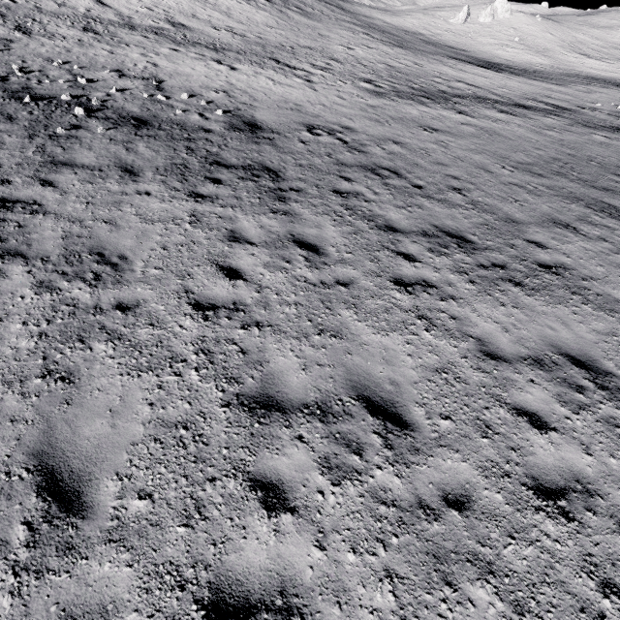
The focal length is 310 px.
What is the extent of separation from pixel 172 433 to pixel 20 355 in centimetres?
270

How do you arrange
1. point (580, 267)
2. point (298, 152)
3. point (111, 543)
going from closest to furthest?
point (111, 543)
point (580, 267)
point (298, 152)

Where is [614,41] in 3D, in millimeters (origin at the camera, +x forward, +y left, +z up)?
(56719, -55744, 49186)

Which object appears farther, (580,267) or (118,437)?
(580,267)

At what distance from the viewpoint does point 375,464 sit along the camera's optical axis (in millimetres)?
4090

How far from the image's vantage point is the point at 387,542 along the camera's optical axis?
352 cm

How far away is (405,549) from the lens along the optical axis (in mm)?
3494

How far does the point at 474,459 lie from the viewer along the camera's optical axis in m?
4.28

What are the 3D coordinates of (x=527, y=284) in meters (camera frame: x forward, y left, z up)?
(7.22, -5.06, 0.60)

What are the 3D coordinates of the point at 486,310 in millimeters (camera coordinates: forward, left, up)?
(6430, -3667, -10)

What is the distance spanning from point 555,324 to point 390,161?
26.4 feet

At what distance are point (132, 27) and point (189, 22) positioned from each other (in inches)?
214

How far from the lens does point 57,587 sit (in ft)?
9.78

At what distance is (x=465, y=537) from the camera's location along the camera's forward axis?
3.64 meters

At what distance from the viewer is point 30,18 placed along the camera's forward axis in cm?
1919

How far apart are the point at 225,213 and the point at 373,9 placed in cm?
7368

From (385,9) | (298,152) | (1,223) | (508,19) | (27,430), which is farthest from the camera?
(385,9)

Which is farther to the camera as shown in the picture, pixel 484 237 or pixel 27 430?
pixel 484 237

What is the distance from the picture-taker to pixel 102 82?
14109 millimetres

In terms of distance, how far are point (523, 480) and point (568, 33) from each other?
277ft

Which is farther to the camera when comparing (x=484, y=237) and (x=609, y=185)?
(x=609, y=185)

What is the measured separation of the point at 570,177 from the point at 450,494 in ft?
46.9

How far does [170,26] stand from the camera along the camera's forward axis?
2316 centimetres
